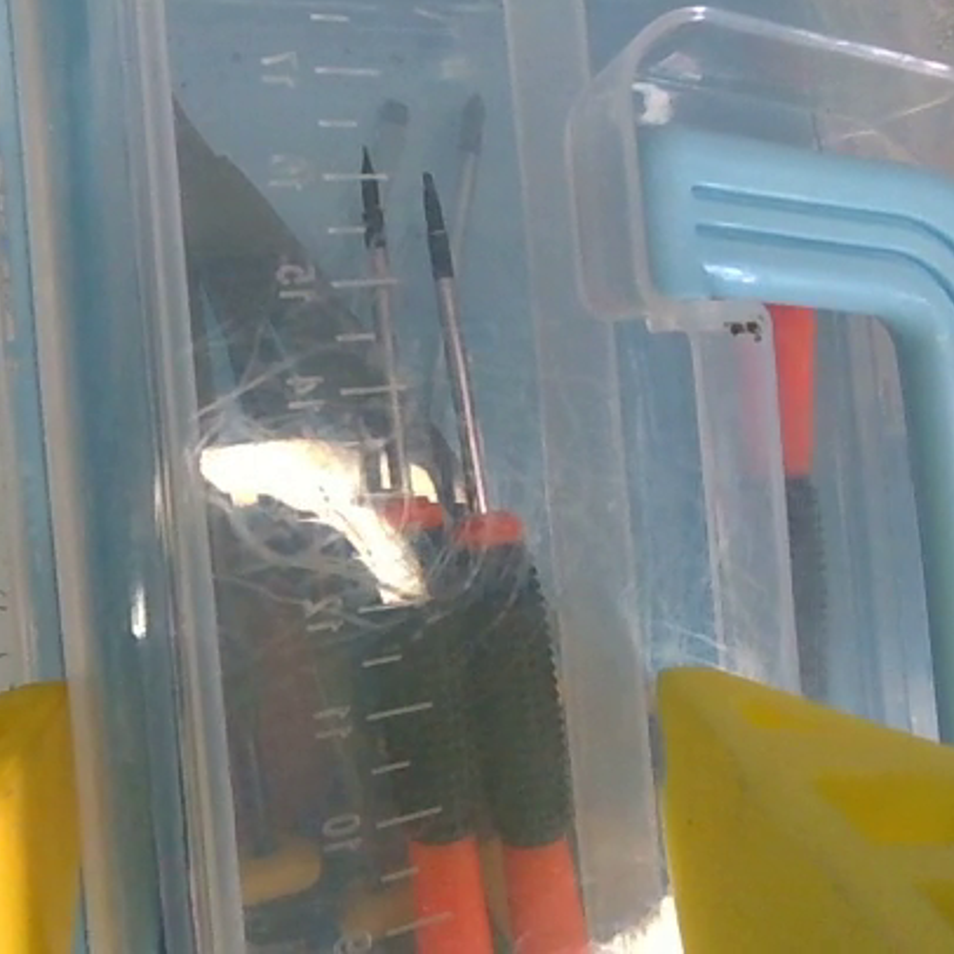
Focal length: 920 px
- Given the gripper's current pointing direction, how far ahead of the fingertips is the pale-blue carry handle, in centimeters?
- 2.9 cm
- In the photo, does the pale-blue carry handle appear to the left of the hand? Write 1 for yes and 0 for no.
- 0
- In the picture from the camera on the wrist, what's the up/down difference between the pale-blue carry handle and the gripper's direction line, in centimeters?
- 4.5 cm up
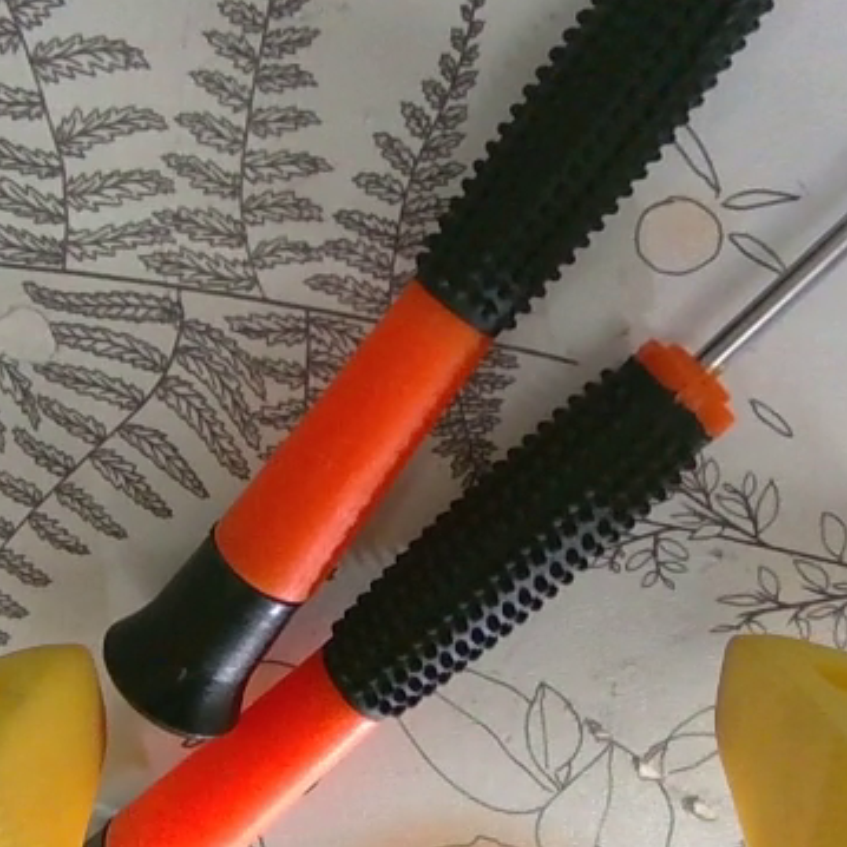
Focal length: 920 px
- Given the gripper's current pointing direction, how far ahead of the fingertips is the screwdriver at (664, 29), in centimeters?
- 1.1 cm
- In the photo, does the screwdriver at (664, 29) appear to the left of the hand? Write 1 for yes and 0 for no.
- 0
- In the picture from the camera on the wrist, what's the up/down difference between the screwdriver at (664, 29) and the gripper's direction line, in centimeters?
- 6.3 cm up
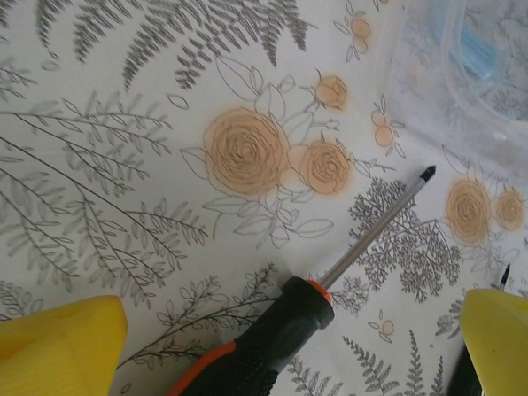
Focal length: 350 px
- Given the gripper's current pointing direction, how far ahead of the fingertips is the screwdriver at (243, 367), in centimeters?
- 1.2 cm
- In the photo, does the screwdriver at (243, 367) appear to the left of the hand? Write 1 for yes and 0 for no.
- 1
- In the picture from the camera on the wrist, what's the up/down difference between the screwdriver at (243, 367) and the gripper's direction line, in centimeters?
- 4.1 cm down
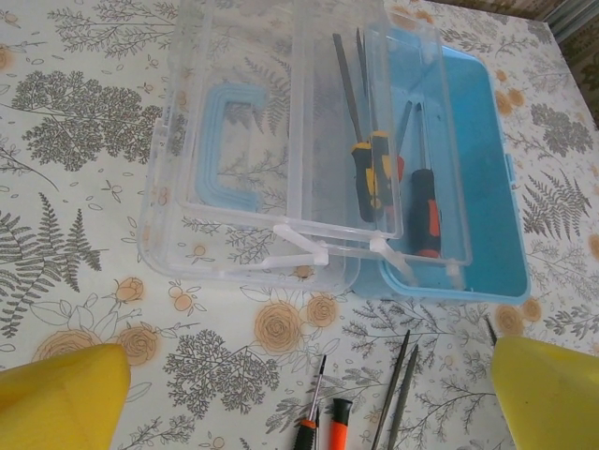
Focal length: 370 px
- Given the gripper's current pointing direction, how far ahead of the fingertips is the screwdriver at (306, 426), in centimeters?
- 11.0 cm
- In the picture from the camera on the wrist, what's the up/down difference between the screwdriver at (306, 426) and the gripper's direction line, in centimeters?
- 18.3 cm down
